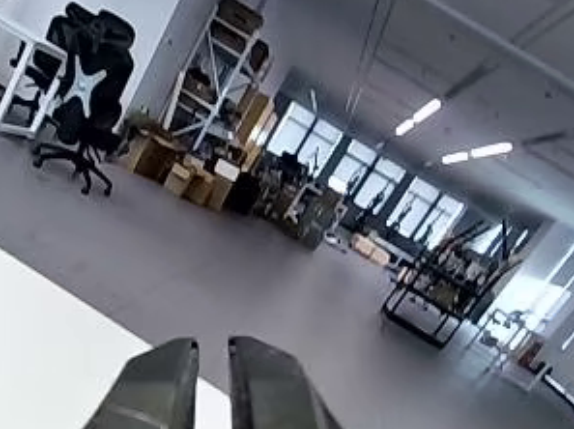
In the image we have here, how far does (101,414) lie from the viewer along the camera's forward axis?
65 millimetres

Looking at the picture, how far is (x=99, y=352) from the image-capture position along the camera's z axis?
389mm

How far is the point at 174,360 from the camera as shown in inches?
3.11

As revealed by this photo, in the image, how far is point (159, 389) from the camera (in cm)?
7.0

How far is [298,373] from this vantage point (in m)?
0.075
